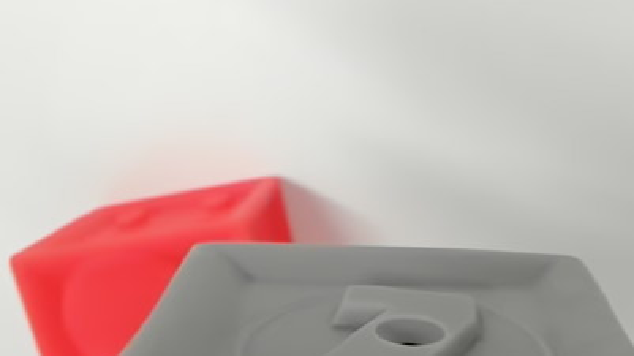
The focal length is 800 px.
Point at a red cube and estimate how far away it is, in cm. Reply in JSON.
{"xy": [92, 279], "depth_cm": 18.4}
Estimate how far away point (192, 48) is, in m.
0.219
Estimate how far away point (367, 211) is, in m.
0.231
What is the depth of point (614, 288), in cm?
23.8
